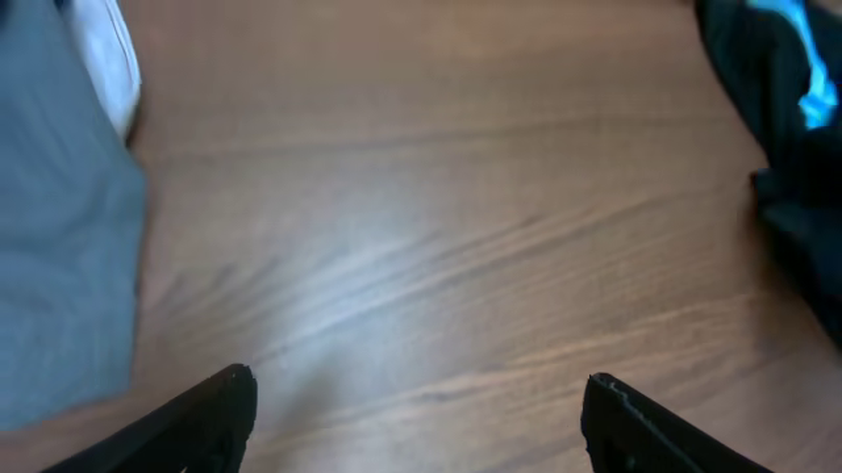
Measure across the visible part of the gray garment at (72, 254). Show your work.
Actual span ≈ 19.5 cm
Endpoints: (72, 46), (72, 405)
Span in the image = 405 - 46 = 359 px
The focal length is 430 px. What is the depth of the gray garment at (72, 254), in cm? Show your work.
Depth = focal length * actual span / span in the image = 430 * 19.5 / 359 = 23.4 cm
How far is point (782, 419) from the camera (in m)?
0.437
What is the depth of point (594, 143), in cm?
45.2
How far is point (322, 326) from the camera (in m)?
0.320
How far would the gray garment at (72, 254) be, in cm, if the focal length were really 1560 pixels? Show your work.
Depth = focal length * actual span / span in the image = 1560 * 19.5 / 359 = 84.7 cm
